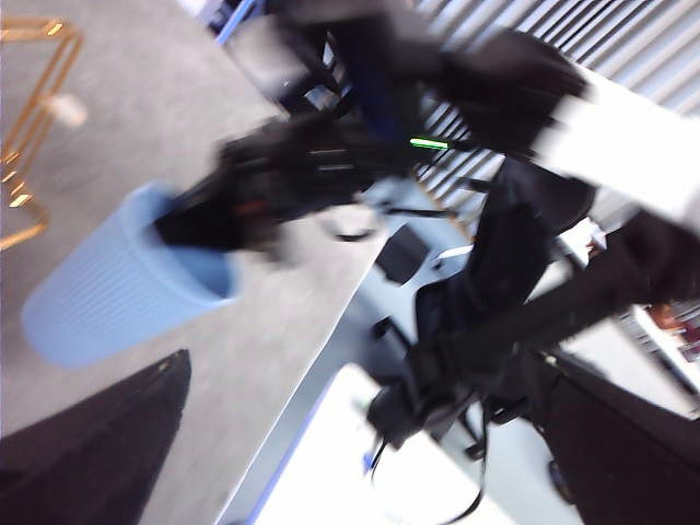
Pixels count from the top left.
The pale blue ribbed plastic cup seen at (x=127, y=287) measures 7.2 cm across.
The pale blue ribbed plastic cup seen at (x=127, y=287) has a depth from the camera of 28.5 cm.
